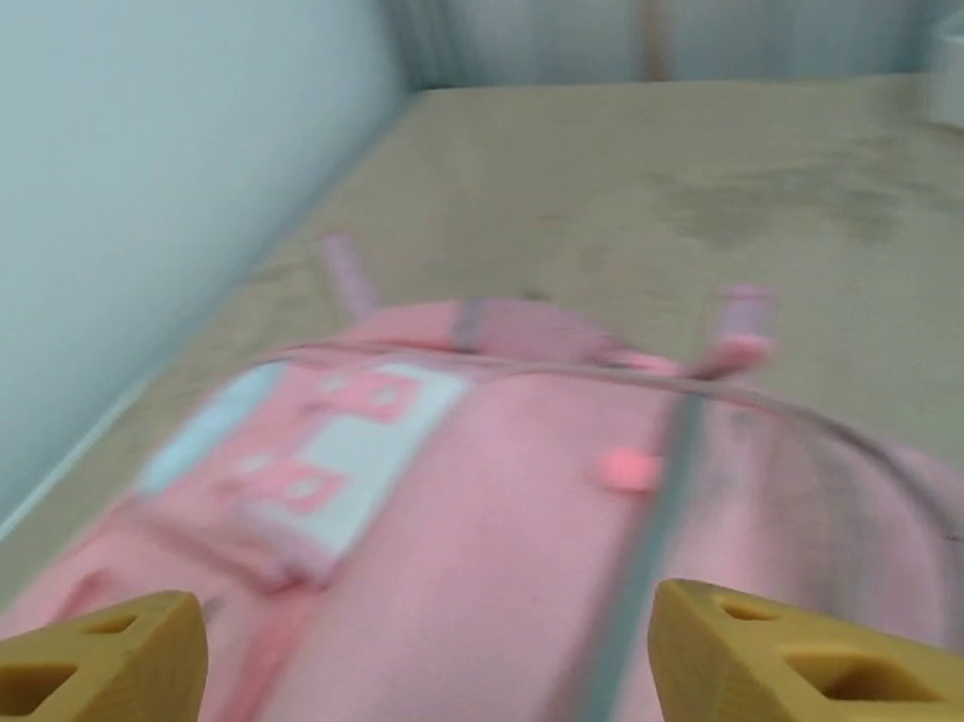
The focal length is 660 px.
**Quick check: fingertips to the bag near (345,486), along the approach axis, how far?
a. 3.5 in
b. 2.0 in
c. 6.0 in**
c.

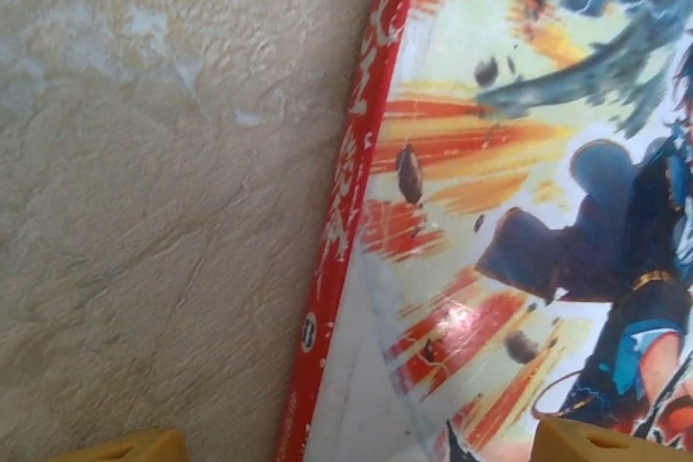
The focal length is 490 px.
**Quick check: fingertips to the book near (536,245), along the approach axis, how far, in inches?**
0.9 in

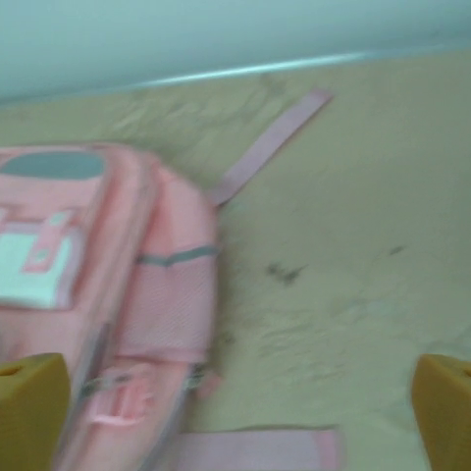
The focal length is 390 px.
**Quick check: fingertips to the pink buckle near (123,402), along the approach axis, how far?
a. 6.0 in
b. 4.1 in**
b.

